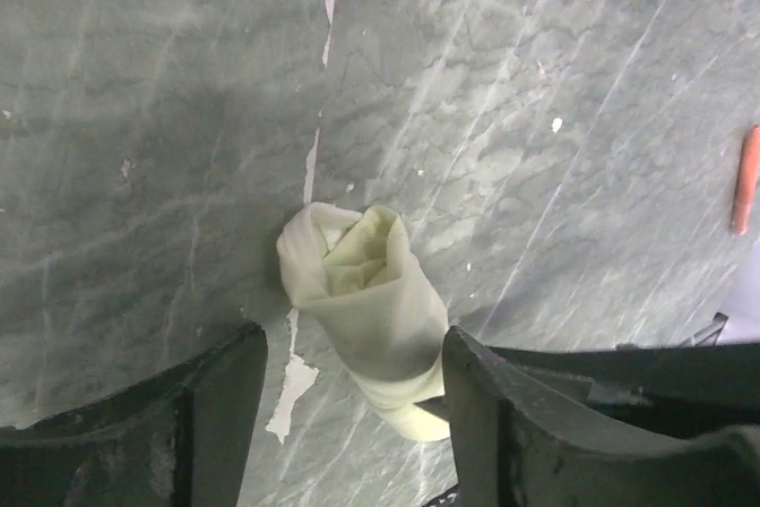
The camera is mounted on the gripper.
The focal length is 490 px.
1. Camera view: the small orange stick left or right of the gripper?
right
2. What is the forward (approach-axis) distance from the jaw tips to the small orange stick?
about 221 millimeters
